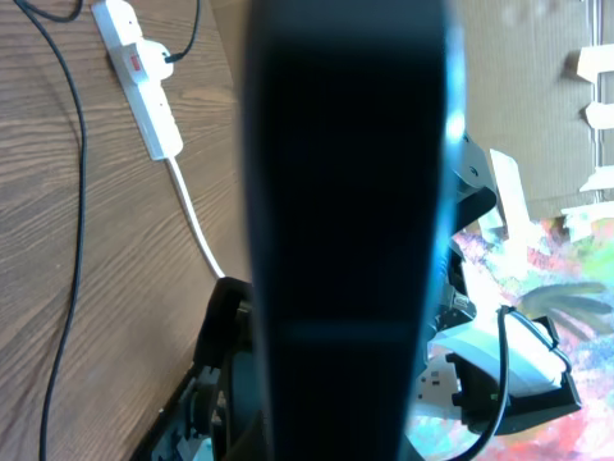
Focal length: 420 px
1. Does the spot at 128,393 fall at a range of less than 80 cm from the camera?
yes
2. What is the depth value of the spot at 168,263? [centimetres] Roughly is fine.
approximately 60 cm
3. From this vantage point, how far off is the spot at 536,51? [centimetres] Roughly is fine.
approximately 80 cm
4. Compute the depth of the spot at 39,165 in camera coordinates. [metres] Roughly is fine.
approximately 0.42 m
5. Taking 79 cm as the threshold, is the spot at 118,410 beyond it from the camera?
no
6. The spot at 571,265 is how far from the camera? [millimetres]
approximately 970 mm
